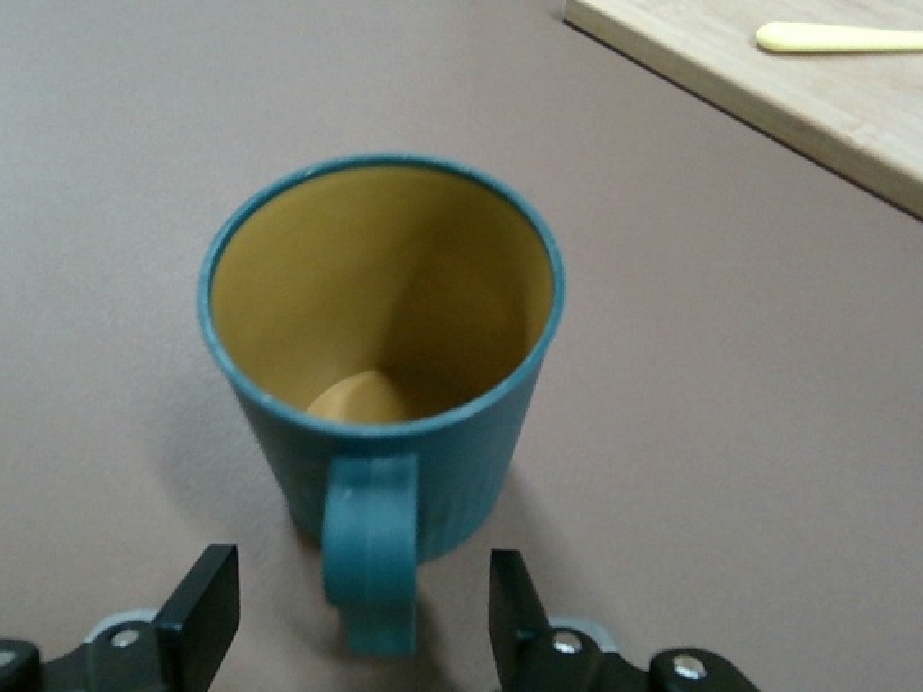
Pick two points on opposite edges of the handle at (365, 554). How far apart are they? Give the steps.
Physical span ≈ 1.7 cm
Opposite edges: (322, 554), (417, 554)
Span in the image = 417 − 322 = 95 px
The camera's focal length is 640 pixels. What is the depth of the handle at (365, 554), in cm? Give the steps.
Distance = focal length × physical span ÷ span in the image = 640 × 1.7 ÷ 95 = 11.5 cm
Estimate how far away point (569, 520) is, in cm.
20.6
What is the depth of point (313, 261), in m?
0.18
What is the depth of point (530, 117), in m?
0.33
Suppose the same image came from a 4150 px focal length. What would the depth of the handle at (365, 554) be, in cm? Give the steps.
Distance = focal length × physical span ÷ span in the image = 4150 × 1.7 ÷ 95 = 74.3 cm
